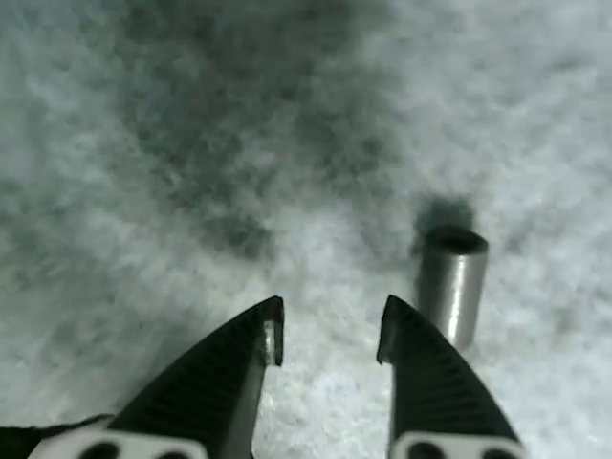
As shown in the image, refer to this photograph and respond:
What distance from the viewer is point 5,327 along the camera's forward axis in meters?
0.149

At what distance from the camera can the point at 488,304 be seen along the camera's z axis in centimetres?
14.2

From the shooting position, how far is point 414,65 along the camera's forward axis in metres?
0.112

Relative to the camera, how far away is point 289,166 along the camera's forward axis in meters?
0.123

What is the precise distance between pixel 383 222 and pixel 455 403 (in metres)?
0.058

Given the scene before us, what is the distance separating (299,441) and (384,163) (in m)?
0.117

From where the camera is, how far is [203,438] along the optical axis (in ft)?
0.256

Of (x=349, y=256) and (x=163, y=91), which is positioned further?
(x=349, y=256)

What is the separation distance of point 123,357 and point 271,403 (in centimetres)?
5.6

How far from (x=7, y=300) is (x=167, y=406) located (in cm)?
9.7

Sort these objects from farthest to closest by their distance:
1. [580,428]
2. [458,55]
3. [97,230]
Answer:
[580,428], [97,230], [458,55]

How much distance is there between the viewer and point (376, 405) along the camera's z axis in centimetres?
16.2

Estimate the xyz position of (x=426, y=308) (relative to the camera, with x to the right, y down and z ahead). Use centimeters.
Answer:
(3.4, 2.5, 13.5)

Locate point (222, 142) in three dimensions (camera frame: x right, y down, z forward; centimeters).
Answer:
(-2.7, -2.4, 12.0)

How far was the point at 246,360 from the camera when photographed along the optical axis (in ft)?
0.332

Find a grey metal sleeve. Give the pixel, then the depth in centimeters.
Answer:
[452,283], 12.7 centimeters

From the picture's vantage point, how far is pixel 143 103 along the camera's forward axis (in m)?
0.116

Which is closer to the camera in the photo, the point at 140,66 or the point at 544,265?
the point at 140,66
